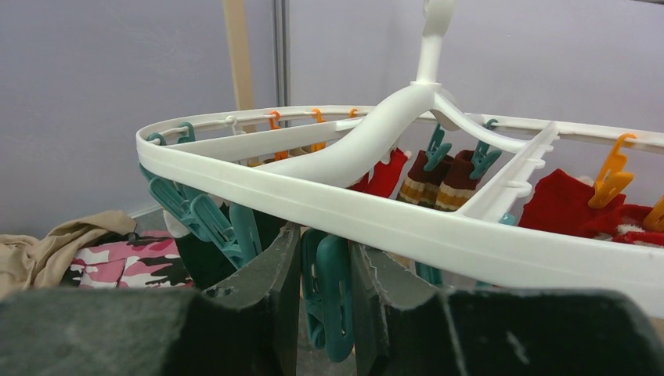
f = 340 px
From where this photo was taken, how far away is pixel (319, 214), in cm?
Approx. 12.3 cm.
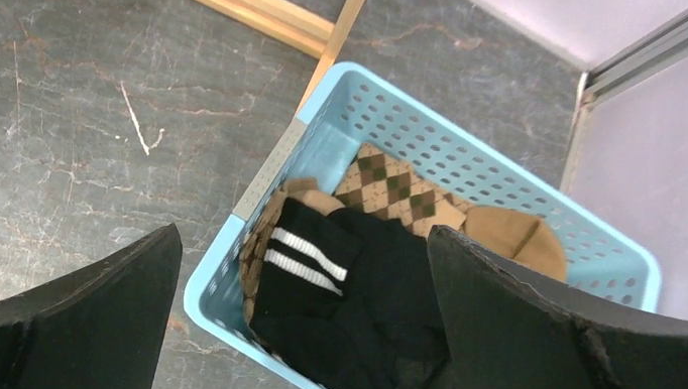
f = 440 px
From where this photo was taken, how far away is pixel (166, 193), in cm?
Approx. 33.4 cm.
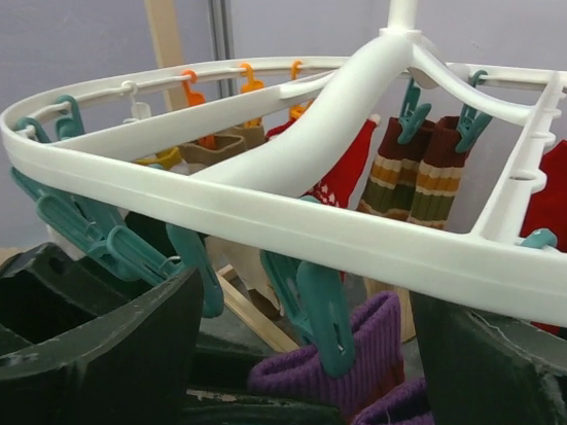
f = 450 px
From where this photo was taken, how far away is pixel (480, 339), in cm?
Approx. 8.6 cm.
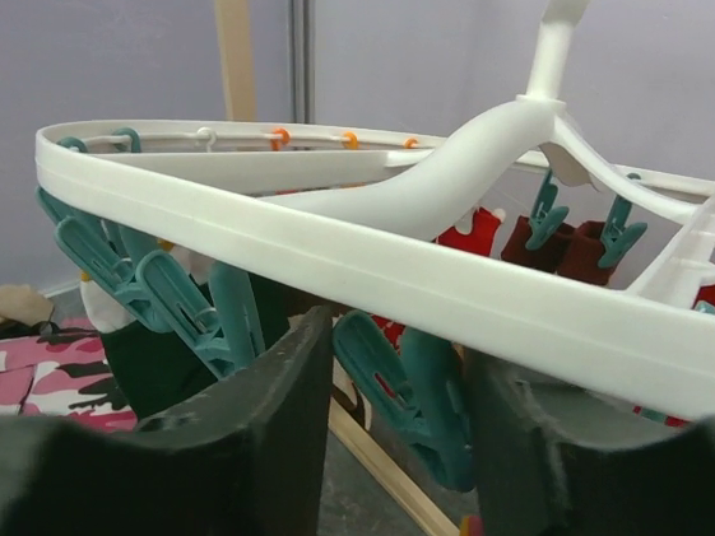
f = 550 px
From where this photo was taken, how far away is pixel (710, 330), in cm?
Approx. 8.7 cm.
